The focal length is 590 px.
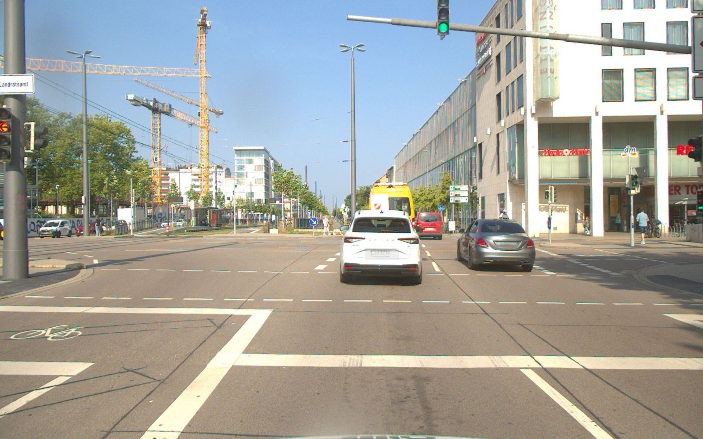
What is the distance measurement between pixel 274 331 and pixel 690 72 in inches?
431

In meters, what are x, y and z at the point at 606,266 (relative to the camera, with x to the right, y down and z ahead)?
(7.66, 1.48, 18.19)

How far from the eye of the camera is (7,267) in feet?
50.1

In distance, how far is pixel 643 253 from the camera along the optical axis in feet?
75.9

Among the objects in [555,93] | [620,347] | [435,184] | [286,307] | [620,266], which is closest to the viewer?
[620,347]

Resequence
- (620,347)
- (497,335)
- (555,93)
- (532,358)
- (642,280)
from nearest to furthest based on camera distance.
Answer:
(532,358) < (620,347) < (497,335) < (642,280) < (555,93)

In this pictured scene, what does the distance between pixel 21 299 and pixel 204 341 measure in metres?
4.99

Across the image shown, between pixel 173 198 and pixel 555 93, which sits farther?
pixel 173 198

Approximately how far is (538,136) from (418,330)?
45975 mm

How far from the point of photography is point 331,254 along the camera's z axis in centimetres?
2276

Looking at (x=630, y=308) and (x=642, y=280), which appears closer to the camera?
(x=630, y=308)

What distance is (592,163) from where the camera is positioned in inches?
1865

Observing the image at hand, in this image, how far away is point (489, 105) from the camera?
58773mm

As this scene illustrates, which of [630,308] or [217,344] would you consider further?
[630,308]

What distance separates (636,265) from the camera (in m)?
18.5

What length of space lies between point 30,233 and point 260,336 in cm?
7254

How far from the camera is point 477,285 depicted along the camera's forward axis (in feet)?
42.8

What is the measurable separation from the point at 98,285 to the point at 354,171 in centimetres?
3701

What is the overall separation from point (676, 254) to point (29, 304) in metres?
21.7

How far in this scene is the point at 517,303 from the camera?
1036 centimetres

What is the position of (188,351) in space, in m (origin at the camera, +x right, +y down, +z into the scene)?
(-1.91, 1.46, 6.71)

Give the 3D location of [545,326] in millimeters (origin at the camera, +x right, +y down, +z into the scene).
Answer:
(2673, 1499, 8382)

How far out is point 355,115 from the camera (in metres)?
48.8
